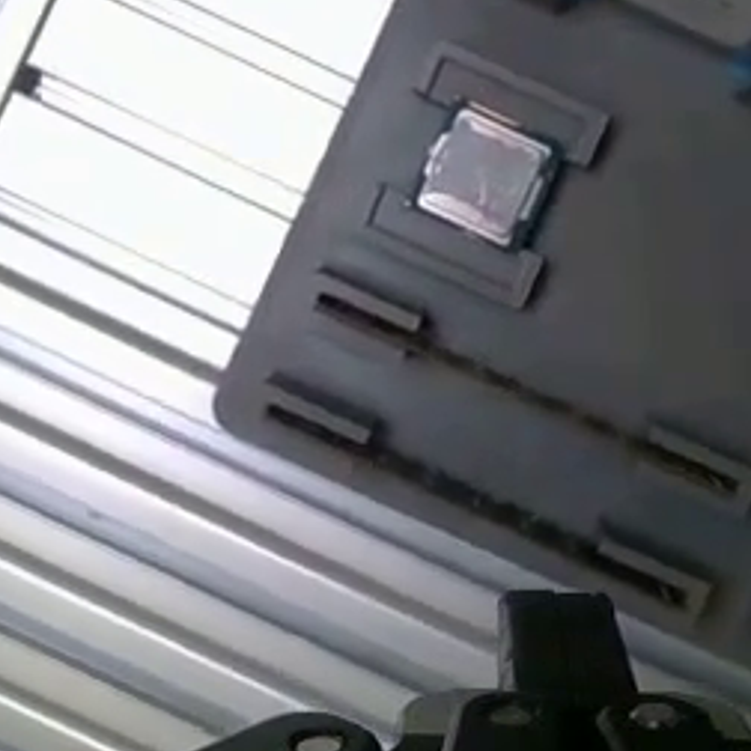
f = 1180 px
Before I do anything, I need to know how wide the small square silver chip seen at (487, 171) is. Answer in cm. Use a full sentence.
A gripper closing on the small square silver chip seen at (487, 171) needs an opening of about 3.7 centimetres.
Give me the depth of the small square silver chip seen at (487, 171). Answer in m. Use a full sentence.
Measured from the camera, the small square silver chip seen at (487, 171) is 0.350 metres away.
